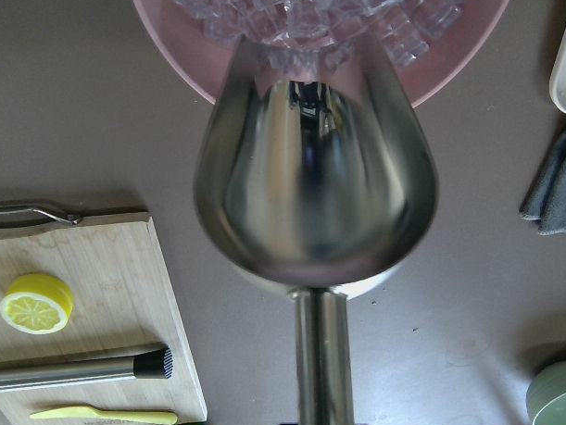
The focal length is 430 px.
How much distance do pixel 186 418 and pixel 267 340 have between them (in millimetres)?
163

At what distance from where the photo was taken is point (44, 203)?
377 mm

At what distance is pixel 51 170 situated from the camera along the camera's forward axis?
0.36 m

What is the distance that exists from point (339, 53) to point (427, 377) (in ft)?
1.71

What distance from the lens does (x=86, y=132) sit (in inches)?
13.54

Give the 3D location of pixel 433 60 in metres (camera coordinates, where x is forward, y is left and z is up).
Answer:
(0.262, -0.093, 0.093)

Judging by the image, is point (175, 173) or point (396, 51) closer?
point (396, 51)

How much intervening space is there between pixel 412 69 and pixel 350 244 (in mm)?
178

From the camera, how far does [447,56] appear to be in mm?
255

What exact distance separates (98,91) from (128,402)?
378mm

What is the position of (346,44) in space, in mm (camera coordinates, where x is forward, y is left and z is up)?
(178, -27, 70)

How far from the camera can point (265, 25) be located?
0.28m

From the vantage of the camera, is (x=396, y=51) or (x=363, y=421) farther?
(x=363, y=421)

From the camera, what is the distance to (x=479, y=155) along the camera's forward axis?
385mm

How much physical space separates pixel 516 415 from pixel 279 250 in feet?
2.28

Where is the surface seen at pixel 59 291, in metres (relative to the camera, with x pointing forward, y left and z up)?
(0.401, 0.208, -0.073)

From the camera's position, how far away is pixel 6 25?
29.6cm

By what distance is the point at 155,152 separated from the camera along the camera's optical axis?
1.174 ft

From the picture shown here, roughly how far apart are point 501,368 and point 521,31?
44.7 centimetres

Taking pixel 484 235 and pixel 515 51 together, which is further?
pixel 484 235

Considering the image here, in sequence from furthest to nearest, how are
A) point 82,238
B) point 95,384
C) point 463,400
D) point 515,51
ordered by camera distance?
1. point 463,400
2. point 95,384
3. point 82,238
4. point 515,51

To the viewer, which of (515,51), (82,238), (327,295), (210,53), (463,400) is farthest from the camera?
(463,400)

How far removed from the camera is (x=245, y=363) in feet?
1.72
